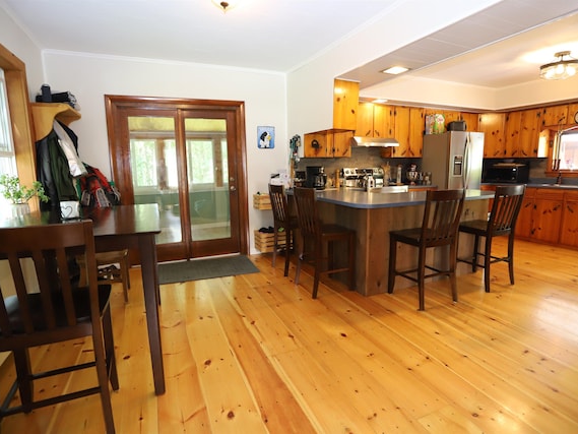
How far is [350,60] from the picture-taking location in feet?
10.4

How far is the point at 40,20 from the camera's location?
2754mm

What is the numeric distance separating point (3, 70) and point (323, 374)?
10.8 feet

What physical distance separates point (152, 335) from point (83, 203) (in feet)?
6.67

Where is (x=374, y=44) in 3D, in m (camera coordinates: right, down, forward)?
(0.75, -1.51, 2.86)

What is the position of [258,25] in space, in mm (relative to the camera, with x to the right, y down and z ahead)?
(-268, -1684, 2885)

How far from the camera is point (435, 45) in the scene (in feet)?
8.41

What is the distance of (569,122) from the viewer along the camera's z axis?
4.81 m

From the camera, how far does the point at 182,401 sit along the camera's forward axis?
5.57 feet

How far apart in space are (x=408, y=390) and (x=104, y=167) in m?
3.70

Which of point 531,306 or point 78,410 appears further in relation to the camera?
point 531,306

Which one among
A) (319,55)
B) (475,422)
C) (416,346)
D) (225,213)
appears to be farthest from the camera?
(225,213)

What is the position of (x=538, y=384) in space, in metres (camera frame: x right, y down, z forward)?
(1.36, 0.91, 1.76)

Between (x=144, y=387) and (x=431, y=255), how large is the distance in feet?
8.88

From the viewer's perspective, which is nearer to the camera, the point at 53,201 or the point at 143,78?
the point at 53,201

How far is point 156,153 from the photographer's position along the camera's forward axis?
400 cm

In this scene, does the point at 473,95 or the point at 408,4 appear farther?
the point at 473,95

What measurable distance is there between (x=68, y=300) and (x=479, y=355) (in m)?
2.26

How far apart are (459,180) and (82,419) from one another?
5324 millimetres

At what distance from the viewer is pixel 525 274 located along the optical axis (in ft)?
11.5

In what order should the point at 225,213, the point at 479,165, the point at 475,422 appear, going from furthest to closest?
the point at 479,165, the point at 225,213, the point at 475,422

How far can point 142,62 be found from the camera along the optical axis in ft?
12.3

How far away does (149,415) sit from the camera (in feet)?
5.27
